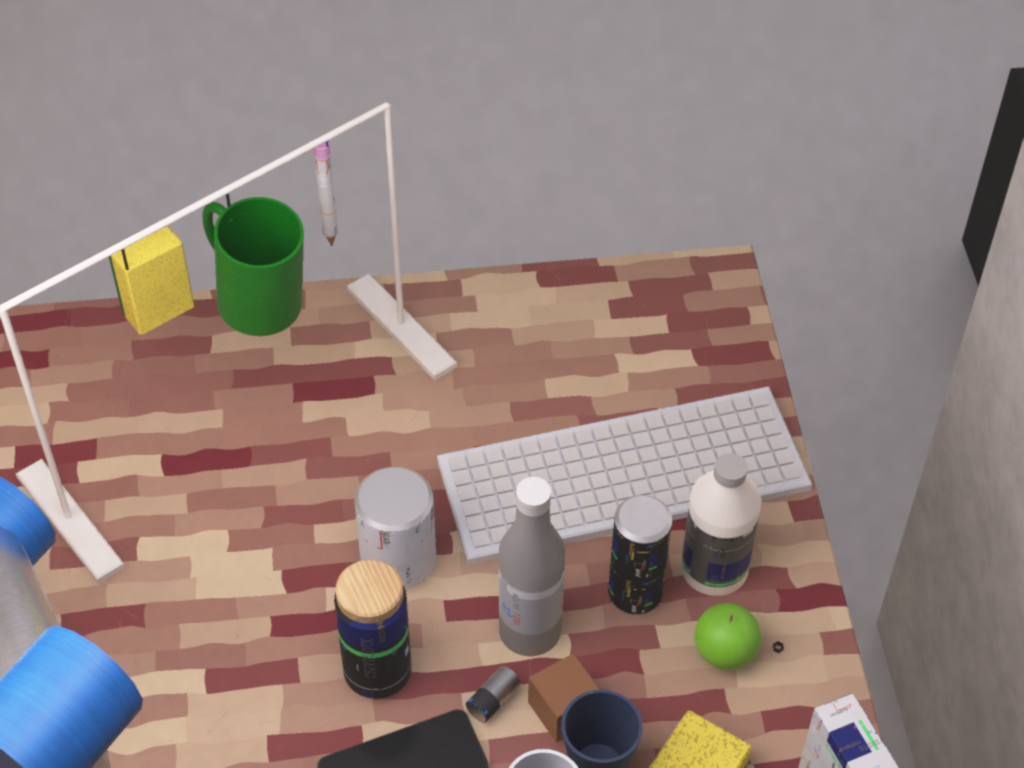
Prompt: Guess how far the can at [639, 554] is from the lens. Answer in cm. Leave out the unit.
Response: 173

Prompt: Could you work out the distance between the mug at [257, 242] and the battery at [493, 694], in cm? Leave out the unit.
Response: 48

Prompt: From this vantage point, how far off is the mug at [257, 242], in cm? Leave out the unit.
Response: 179

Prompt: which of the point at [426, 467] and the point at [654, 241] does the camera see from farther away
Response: point at [654, 241]

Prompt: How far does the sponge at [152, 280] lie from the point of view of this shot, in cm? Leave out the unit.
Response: 172

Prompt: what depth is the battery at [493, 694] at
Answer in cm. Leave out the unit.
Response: 174

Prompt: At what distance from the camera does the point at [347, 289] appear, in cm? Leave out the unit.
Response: 207

